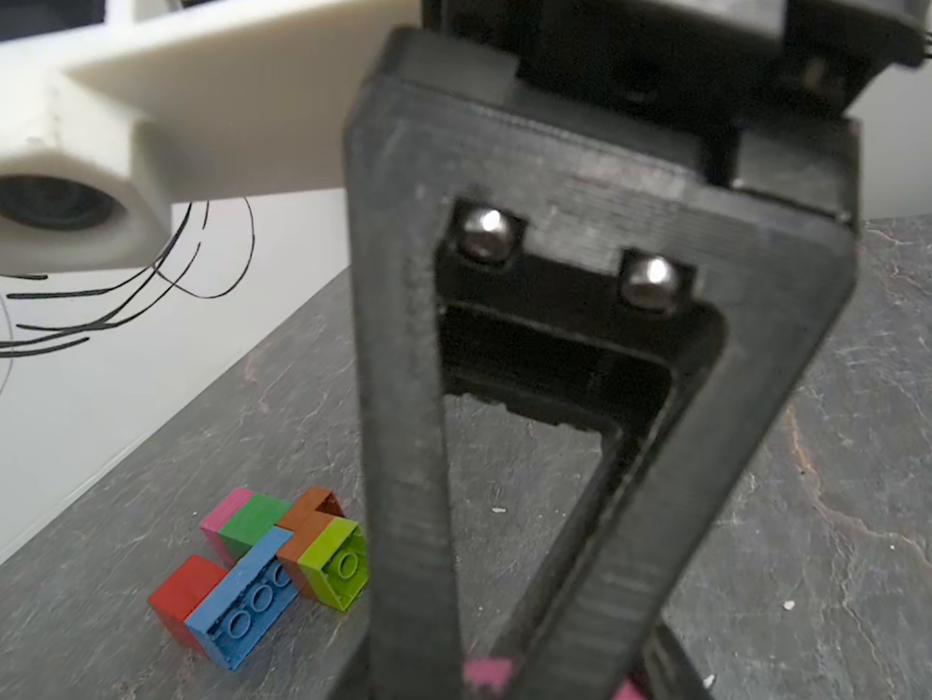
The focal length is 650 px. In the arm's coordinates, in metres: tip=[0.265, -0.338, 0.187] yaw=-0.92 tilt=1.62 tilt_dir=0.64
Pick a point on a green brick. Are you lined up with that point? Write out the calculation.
Green brick: at (334, 562)
Where the gripper would land, going straight down: (519, 664)
Offset right in the picture ≈ -0.147 m
Offset up in the picture ≈ 0.202 m
Picture right, in the arm's axes = (cos(yaw), sin(yaw)) = (cos(-0.92), sin(-0.92)) = (0.606, -0.796)
Picture up, in the arm's axes = (-sin(yaw), cos(yaw)) = (0.796, 0.606)
Move = offset right * picture right + offset up * picture up = -0.147 * (0.606, -0.796) + 0.202 * (0.796, 0.606) = (0.072, 0.239) m
Goal = tip + move = (0.265, -0.338) + (0.072, 0.239) = (0.337, -0.099) m
Distance to move = sqrt(0.072^2 + 0.239^2) = 0.250 m
Lined up (within 0.02 m)? 0.250 >= 0.02, so no
